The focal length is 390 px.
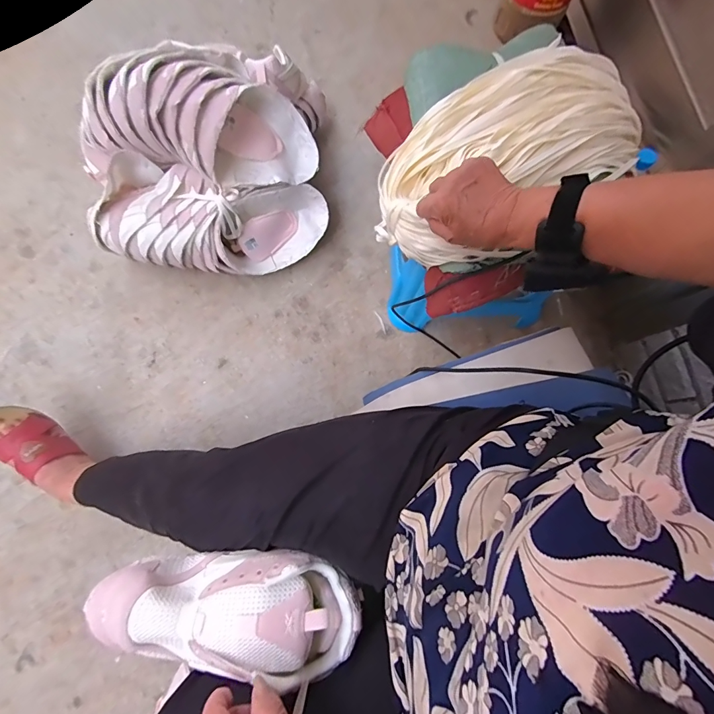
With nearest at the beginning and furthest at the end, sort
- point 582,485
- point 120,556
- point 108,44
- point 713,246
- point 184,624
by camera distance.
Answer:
1. point 582,485
2. point 713,246
3. point 184,624
4. point 120,556
5. point 108,44

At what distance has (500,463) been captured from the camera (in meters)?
0.311

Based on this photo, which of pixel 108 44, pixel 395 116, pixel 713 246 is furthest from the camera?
pixel 108 44

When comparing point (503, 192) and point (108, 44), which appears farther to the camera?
point (108, 44)

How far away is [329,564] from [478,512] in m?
0.189

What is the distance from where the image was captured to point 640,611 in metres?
0.162

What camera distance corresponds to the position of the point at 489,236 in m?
0.367

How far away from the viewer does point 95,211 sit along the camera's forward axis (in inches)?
26.85

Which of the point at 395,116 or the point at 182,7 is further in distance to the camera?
the point at 182,7

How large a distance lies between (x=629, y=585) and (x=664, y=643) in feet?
0.069

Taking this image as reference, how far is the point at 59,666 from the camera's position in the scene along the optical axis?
662mm

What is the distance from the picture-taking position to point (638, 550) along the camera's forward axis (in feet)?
0.547

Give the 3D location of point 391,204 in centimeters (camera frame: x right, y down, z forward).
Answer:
(4.4, -19.2, 48.8)

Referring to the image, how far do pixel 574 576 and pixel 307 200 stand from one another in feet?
2.403

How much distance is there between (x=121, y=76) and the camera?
1.971ft

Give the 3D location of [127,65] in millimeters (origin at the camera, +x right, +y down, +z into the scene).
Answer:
(-354, -448, 594)

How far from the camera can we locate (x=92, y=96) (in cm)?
62.5

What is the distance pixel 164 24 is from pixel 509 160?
40.19 inches

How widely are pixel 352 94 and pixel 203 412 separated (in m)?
0.817

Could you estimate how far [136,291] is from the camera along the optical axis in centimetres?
80.0

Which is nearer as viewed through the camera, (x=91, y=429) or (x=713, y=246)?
(x=713, y=246)

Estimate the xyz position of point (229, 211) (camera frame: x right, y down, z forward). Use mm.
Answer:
(-225, -255, 678)

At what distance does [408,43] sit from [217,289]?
804 millimetres
